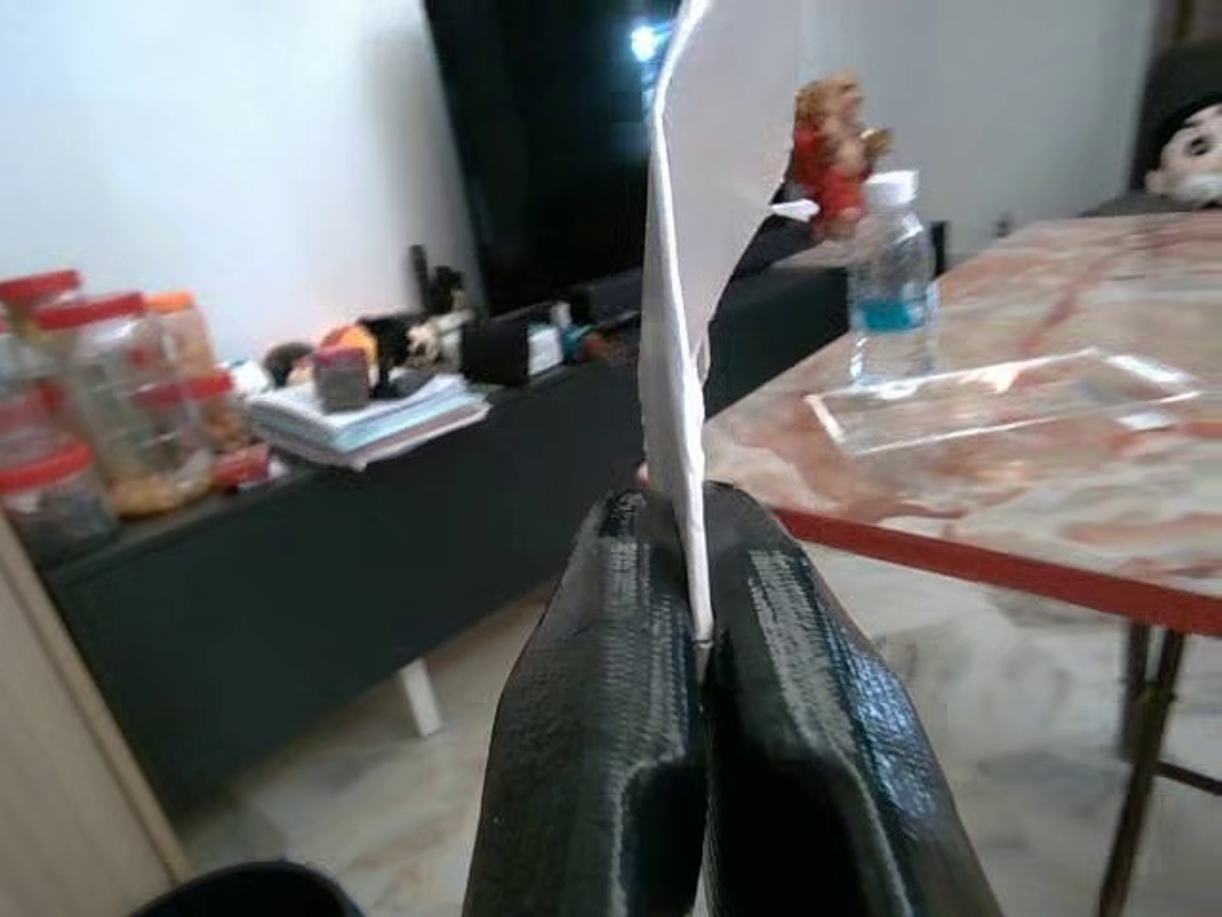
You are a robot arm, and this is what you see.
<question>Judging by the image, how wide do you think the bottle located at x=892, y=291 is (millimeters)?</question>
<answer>That'd be about 50 mm.</answer>
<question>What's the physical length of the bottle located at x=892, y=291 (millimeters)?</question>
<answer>Probably 128 mm.</answer>
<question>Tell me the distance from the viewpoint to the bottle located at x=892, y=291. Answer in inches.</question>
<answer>Looks like 18.8 in.</answer>
